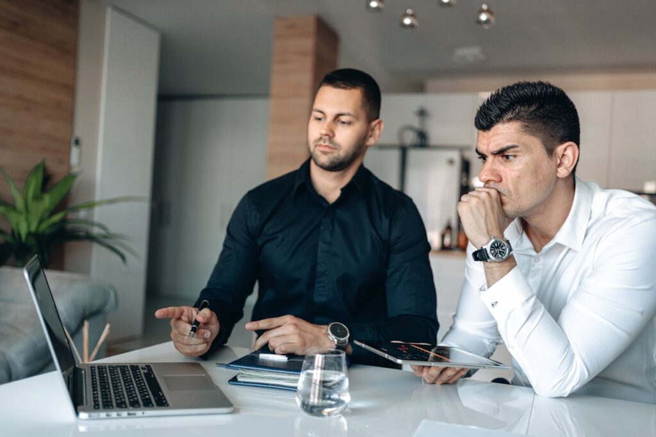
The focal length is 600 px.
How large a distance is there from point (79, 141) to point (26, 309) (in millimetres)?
1940

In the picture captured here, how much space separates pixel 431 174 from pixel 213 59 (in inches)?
98.2

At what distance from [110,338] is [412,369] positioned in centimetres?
387

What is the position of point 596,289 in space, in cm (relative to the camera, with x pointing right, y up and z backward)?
(58, -15, -128)

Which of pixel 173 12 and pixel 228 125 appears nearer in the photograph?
pixel 173 12

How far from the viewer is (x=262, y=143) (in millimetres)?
7312

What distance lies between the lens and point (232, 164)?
24.4 ft

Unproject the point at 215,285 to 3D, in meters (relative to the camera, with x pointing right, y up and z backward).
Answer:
(-0.33, -0.20, -1.75)

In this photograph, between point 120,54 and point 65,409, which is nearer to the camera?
point 65,409

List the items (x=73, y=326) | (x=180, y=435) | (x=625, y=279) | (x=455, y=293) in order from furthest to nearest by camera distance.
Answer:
(x=455, y=293), (x=73, y=326), (x=625, y=279), (x=180, y=435)

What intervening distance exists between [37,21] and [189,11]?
1.12 m

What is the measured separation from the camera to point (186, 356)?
1.39m

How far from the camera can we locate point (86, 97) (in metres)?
4.43

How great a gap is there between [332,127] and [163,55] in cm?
463

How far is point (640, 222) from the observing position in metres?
1.35

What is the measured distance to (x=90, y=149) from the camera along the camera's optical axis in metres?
4.51

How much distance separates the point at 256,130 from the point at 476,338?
604 centimetres

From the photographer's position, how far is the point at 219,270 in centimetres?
177

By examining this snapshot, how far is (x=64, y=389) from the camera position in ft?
3.38

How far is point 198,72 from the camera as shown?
655cm

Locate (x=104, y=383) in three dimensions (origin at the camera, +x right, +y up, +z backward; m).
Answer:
(-0.40, -0.30, -1.08)

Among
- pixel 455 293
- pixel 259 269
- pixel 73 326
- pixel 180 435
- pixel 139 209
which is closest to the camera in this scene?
pixel 180 435

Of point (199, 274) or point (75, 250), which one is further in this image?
point (199, 274)
